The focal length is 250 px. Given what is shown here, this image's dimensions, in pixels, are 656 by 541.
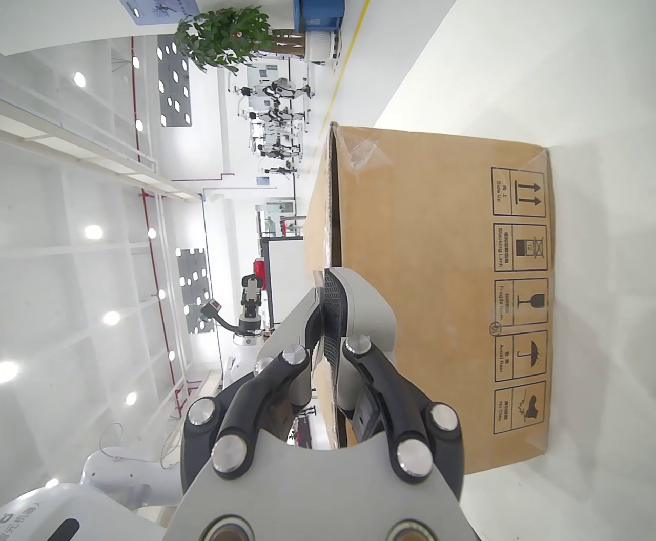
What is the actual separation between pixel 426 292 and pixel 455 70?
0.911ft

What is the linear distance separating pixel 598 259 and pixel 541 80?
0.14 m

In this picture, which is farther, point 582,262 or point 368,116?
point 368,116

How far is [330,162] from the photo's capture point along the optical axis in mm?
165

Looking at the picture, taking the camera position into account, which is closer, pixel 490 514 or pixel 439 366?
pixel 439 366

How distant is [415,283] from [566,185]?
13.3 cm

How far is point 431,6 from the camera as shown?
118.3cm

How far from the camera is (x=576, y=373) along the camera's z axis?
0.17 meters

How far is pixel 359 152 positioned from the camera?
0.16 metres

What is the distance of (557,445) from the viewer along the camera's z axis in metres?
0.18

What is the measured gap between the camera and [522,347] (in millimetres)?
179

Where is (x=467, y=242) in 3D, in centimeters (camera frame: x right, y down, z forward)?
(10.1, -2.0, 17.2)

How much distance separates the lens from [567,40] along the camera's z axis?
0.15 meters

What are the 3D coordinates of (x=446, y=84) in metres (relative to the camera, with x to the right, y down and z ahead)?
(0.149, -0.227, 0.287)

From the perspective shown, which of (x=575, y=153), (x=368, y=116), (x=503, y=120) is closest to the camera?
(x=575, y=153)

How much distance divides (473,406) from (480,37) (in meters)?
0.34

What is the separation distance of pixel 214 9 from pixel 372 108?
2173 mm

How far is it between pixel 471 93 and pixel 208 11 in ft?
11.88

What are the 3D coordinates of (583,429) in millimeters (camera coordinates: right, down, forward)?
(182, 109, 161)

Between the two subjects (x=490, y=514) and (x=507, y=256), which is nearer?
(x=507, y=256)

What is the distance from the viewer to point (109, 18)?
2.42 meters

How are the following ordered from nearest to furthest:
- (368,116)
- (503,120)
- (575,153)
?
1. (575,153)
2. (503,120)
3. (368,116)

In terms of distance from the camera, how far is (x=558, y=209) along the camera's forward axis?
0.576ft
